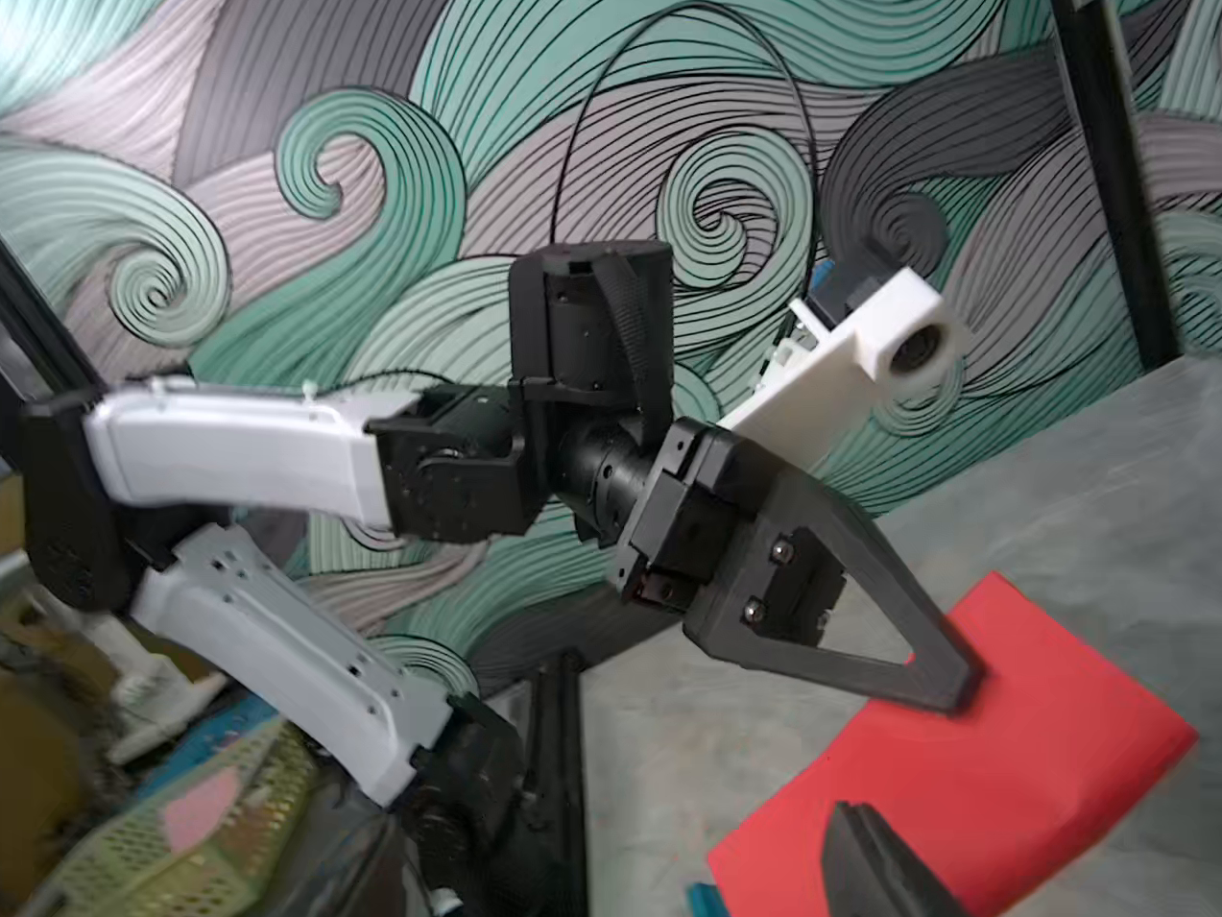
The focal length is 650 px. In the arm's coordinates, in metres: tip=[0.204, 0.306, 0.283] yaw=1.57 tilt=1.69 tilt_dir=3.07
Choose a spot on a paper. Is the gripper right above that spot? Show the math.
Paper: pixel (1040, 784)
Where the gripper would land: below the picture
Gap right in the picture ≈ 0.072 m
Gap up in the picture ≈ 0.048 m
Picture right, in the arm's axes = (cos(yaw), sin(yaw)) = (cos(1.57), sin(1.57)) = (0.001, 1.000)
Picture up, in the arm's axes = (-sin(yaw), cos(yaw)) = (-1.000, 0.001)
Move = gap right * picture right + gap up * picture up = 0.072 * (0.001, 1.000) + 0.048 * (-1.000, 0.001) = (-0.048, 0.072) m
New position = tip + move = (0.204, 0.306) + (-0.048, 0.072) = (0.156, 0.378) m
Length of the move = sqrt((-0.048)^2 + 0.072^2) = 0.087 m
Lined up (within 0.02 m)? 0.087 >= 0.02, so no
